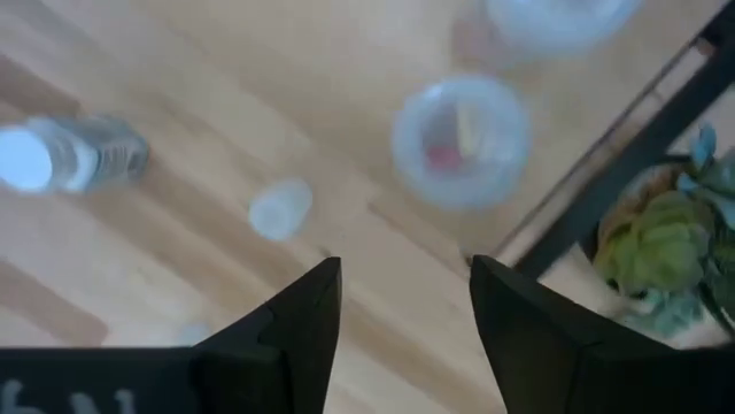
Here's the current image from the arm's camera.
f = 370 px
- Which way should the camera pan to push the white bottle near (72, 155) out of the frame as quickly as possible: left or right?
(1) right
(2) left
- 1
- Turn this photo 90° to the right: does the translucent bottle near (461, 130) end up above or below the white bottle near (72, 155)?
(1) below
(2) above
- 1
